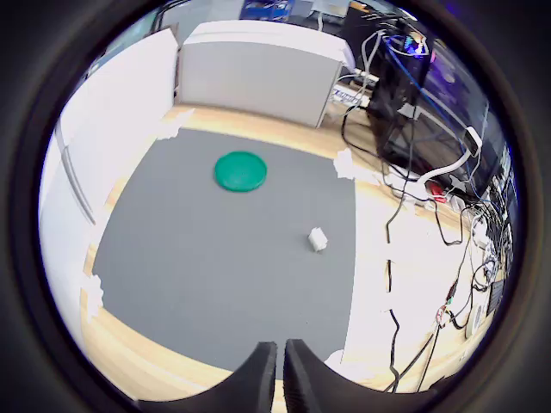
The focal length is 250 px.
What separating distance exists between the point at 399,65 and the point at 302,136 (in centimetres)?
29.4

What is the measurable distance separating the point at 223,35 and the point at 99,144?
1.022ft

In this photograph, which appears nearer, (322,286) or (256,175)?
(322,286)

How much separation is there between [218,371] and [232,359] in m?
0.029

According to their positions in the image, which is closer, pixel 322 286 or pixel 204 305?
pixel 204 305

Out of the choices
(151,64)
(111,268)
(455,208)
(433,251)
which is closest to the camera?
(111,268)

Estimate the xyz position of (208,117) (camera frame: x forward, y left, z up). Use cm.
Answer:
(45.5, 14.5, 20.1)

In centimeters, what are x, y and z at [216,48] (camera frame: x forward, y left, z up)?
(34.0, 12.2, 32.8)

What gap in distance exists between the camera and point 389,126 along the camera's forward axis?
16.77 inches

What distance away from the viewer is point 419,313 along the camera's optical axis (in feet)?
0.978

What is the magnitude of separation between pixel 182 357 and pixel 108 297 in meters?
0.141

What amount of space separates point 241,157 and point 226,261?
7.16 inches

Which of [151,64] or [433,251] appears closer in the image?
[151,64]

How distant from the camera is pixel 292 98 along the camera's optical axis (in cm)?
43.8

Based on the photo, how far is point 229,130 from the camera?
1.443 feet

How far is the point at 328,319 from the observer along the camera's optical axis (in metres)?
0.282

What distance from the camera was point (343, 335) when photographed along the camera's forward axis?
0.270 meters

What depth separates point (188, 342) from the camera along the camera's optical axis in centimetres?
23.2

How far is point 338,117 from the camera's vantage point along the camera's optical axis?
53.9 cm

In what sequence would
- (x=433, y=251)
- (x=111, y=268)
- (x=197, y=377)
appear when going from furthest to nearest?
1. (x=433, y=251)
2. (x=111, y=268)
3. (x=197, y=377)

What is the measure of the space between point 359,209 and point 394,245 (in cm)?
9.0

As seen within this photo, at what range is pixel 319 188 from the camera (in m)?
0.397

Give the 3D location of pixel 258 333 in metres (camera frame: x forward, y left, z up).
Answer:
(0.258, 0.023, -0.144)
